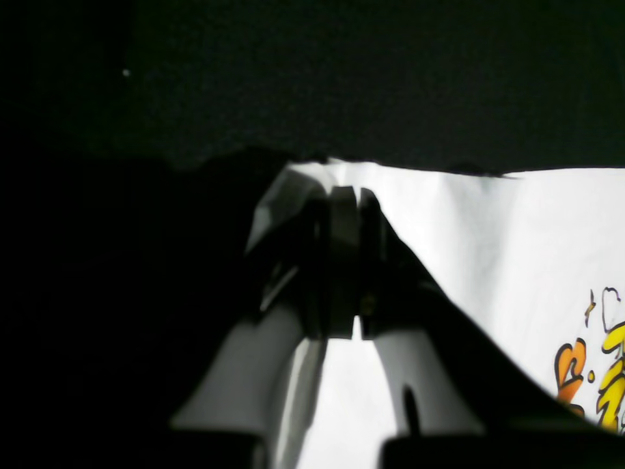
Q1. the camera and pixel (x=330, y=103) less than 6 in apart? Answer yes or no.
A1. Yes

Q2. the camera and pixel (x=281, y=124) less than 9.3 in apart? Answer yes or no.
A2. Yes

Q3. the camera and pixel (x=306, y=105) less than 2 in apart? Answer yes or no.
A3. No

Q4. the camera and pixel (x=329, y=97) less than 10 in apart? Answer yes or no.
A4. Yes

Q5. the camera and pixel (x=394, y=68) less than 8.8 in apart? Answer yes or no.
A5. Yes

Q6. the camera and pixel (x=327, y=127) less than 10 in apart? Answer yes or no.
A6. Yes

